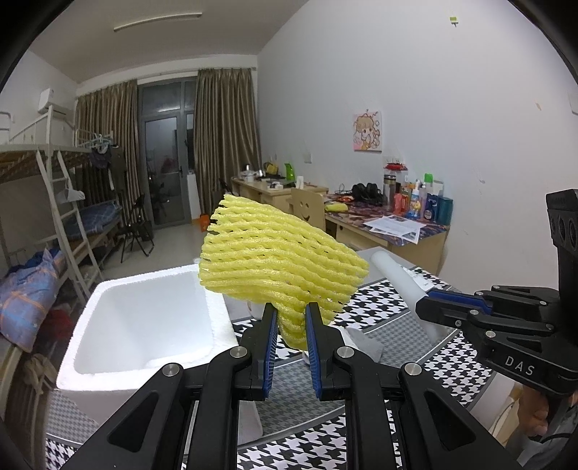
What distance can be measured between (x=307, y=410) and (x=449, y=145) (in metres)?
1.320

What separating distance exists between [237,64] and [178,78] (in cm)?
105.2

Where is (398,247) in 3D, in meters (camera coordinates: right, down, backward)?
(0.421, -0.018, -0.801)

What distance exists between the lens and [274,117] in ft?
9.136

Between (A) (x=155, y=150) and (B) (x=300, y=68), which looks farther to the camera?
(A) (x=155, y=150)

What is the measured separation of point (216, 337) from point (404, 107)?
1535 mm

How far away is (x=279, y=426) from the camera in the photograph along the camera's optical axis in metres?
0.215

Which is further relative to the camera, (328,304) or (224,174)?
(224,174)

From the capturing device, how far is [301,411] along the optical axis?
23.6 cm

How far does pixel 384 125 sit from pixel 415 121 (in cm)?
26.4

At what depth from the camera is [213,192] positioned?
3.437 m

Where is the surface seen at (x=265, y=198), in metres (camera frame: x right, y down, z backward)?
(-0.234, -0.493, -2.014)

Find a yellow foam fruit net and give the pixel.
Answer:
(278, 263)

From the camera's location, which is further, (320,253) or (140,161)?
(140,161)

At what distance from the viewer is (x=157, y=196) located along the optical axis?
325.4cm

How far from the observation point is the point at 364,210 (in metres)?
1.208

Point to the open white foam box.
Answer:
(108, 347)

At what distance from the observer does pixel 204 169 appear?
3.293 m

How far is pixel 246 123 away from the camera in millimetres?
3285
